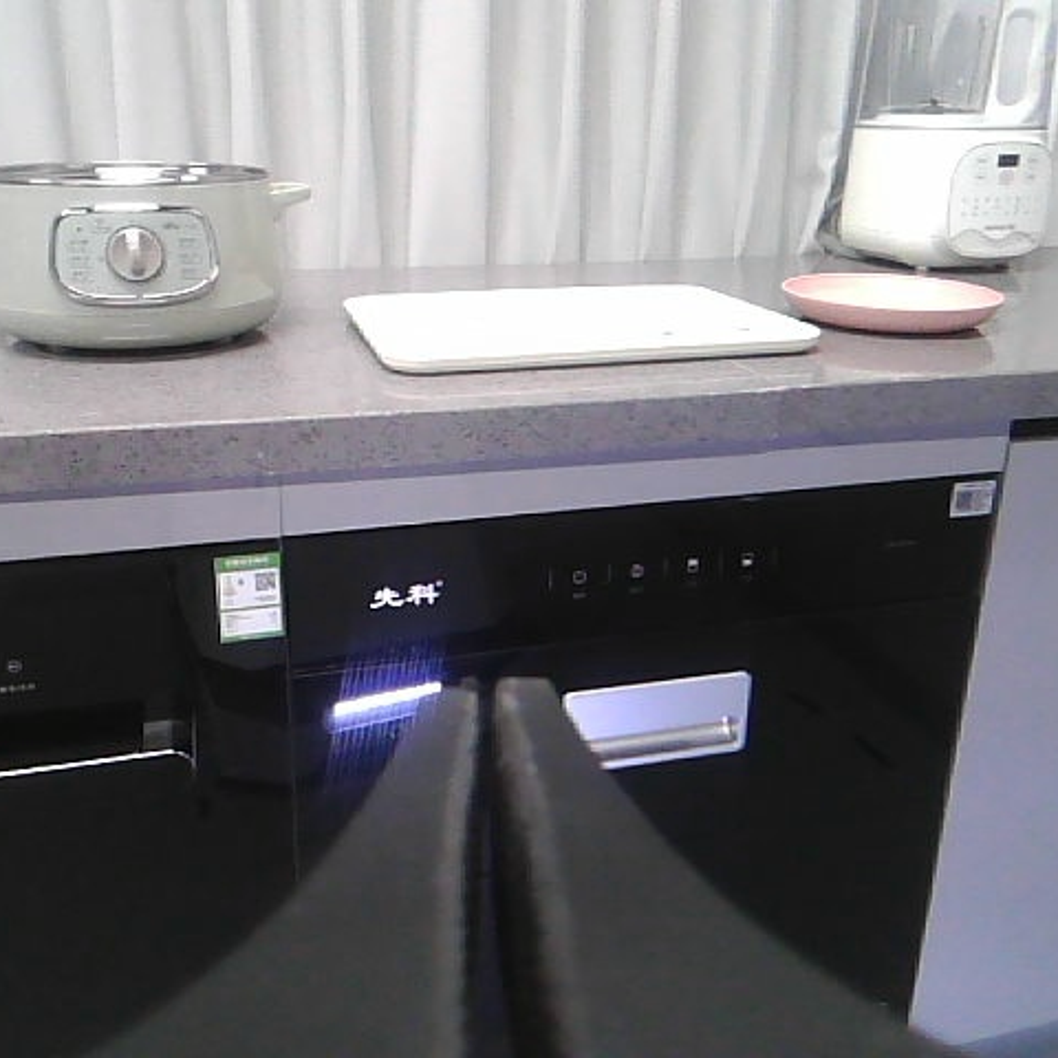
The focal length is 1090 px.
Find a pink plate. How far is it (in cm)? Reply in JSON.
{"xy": [878, 309], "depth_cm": 94.9}
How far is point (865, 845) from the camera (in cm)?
99.8
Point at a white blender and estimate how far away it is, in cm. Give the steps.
Position in the image: (959, 78)
Endpoints: (858, 115), (1048, 140)
Apparent span = sqrt((1048 - 858)^2 + (140 - 115)^2) = 192 px
Actual span: about 23.0 cm
Distance from the camera = focal length * actual span / apparent span = 1090 * 23.0 / 192 = 130.6 cm
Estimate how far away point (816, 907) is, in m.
1.009
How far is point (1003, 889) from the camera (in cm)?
106.2
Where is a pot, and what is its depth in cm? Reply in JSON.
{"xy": [98, 254], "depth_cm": 81.1}
